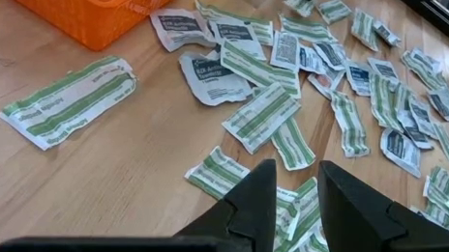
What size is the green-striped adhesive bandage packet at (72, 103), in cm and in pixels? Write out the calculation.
Real size ≈ 8.2 cm
Edges: (18, 132), (132, 73)
Apparent size = √((132 - 18)² + (132 - 73)²) = 128 px
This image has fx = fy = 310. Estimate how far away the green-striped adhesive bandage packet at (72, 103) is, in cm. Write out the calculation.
Distance = focal length × real size / apparent size = 310 × 8.2 / 128 = 19.9 cm
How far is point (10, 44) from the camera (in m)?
0.21
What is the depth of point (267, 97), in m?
0.29
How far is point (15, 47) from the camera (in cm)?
20.7
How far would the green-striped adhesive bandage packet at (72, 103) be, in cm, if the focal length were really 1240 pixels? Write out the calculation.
Distance = focal length × real size / apparent size = 1240 × 8.2 / 128 = 79.4 cm
